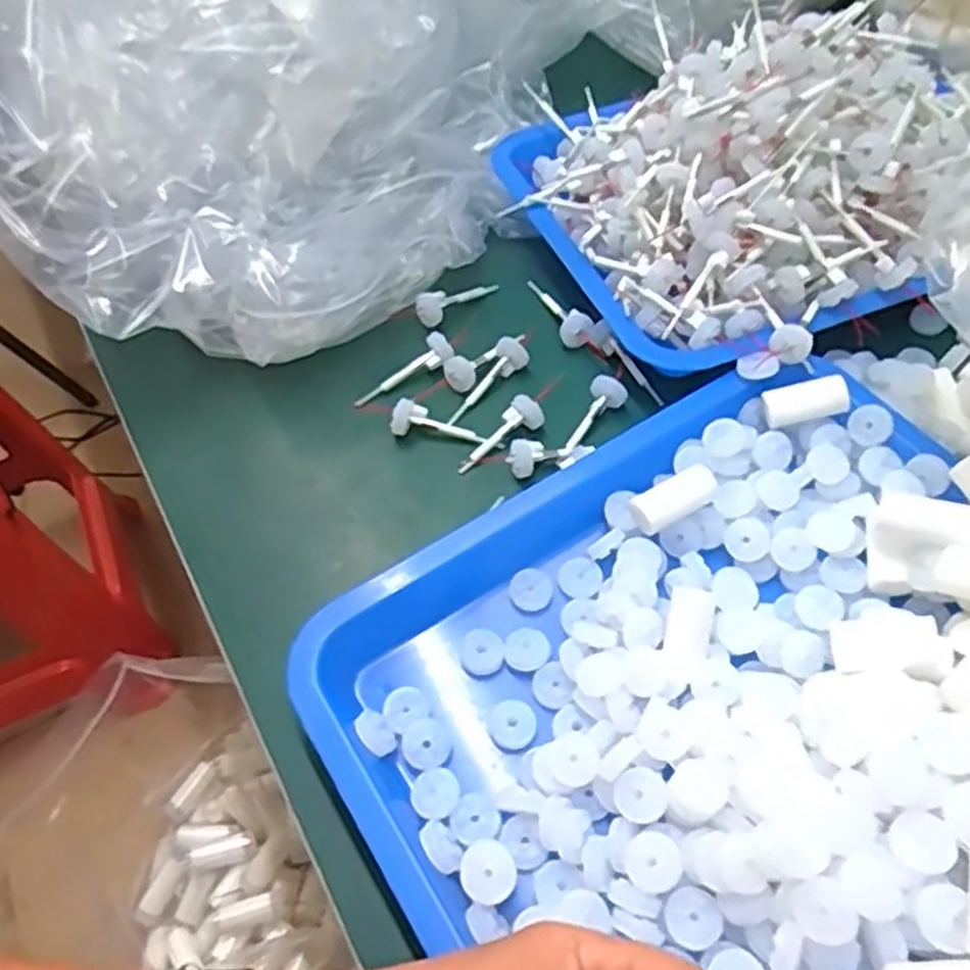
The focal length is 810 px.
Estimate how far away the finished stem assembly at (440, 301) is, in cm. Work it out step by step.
Edges: (425, 327), (497, 284)
Physical size ≈ 5.3 cm
Size in pixels = sqrt((497 - 425)^2 + (327 - 284)^2) = 84 px
Distance = focal length * physical size / size in pixels = 810 * 5.3 / 84 = 51.1 cm
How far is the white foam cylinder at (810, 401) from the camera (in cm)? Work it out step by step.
Edges: (764, 411), (849, 391)
Physical size ≈ 4.5 cm
Size in pixels = sqrt((849 - 764)^2 + (411 - 391)^2) = 87 px
Distance = focal length * physical size / size in pixels = 810 * 4.5 / 87 = 41.9 cm
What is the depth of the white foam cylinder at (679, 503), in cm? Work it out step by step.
Edges: (635, 520), (715, 477)
Physical size ≈ 4.4 cm
Size in pixels = sqrt((715 - 635)^2 + (520 - 477)^2) = 91 px
Distance = focal length * physical size / size in pixels = 810 * 4.4 / 91 = 39.2 cm
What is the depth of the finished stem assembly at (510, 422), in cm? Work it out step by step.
Edges: (525, 394), (461, 474)
Physical size ≈ 5.7 cm
Size in pixels = sqrt((525 - 461)^2 + (474 - 394)^2) = 102 px
Distance = focal length * physical size / size in pixels = 810 * 5.7 / 102 = 45.3 cm
